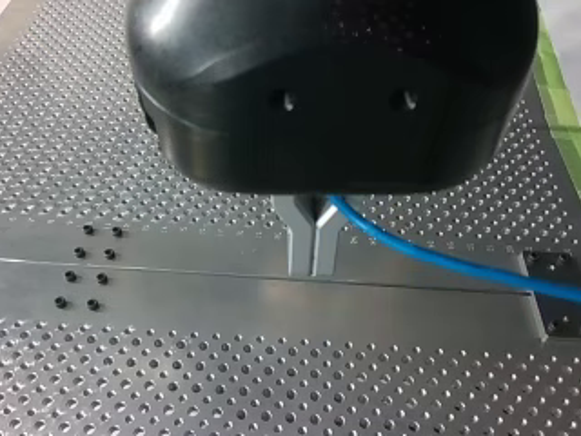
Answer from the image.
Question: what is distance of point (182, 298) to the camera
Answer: 51.8 centimeters.

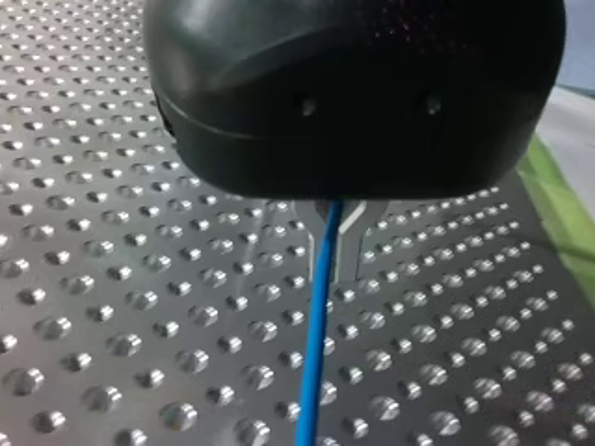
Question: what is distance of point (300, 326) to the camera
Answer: 19.1 centimeters.

